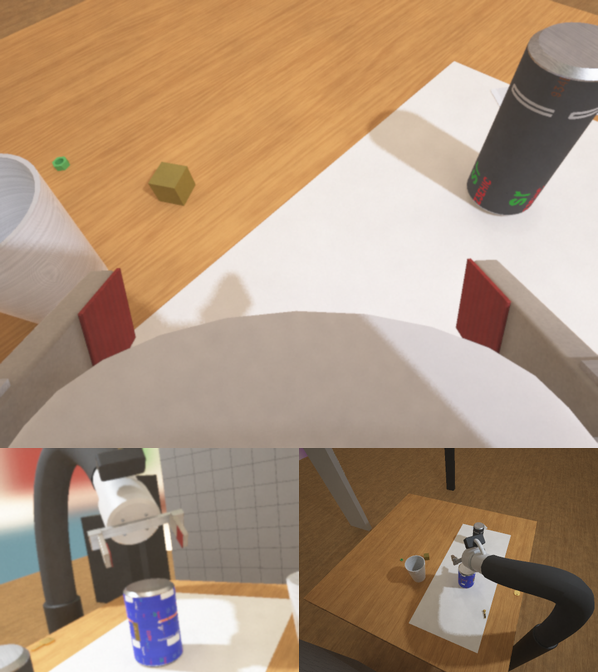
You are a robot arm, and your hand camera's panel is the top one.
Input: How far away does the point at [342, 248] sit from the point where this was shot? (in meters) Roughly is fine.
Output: 0.31 m
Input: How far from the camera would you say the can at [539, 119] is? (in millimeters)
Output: 233 mm
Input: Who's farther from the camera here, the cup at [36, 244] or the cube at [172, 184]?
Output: The cube
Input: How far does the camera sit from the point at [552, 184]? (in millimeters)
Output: 327 mm
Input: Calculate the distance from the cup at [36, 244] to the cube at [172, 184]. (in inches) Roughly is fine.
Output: 5 in
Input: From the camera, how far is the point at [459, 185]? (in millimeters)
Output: 334 mm
